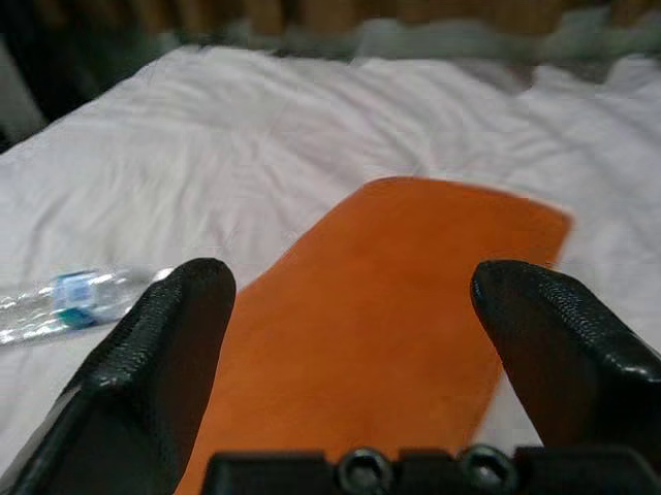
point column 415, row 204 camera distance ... 0.386 m
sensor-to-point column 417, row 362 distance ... 0.250 m
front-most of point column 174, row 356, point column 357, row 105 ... point column 174, row 356
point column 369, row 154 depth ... 0.629 m
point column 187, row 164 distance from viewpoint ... 0.648 m
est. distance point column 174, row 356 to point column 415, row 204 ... 0.339 m
